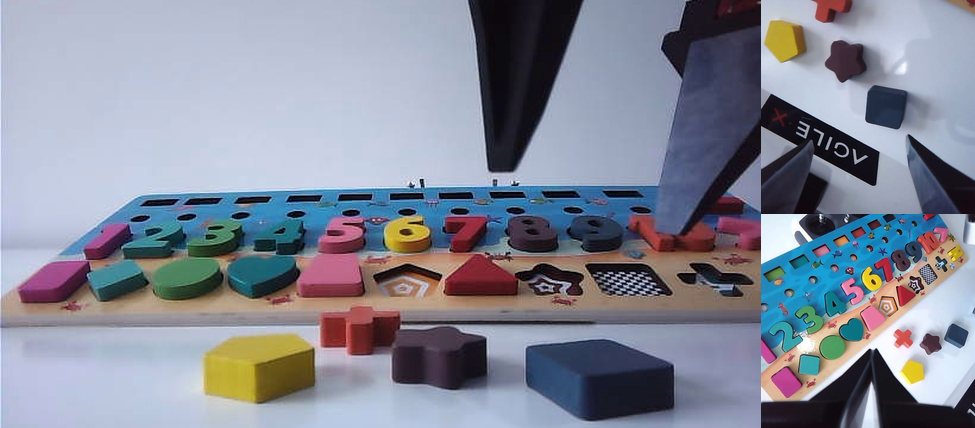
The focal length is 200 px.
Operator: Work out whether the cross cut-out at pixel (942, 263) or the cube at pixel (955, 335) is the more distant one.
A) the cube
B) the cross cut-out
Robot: B
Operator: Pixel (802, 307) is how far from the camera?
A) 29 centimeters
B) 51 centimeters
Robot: A
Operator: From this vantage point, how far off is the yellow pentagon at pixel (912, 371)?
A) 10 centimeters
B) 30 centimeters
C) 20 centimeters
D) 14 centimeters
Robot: B
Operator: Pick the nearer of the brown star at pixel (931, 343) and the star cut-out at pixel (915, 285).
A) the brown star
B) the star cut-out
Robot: A
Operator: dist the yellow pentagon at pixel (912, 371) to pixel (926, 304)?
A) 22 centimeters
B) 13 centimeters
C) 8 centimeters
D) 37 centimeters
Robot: B
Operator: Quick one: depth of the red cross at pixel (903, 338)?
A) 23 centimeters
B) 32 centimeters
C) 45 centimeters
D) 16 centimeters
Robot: B
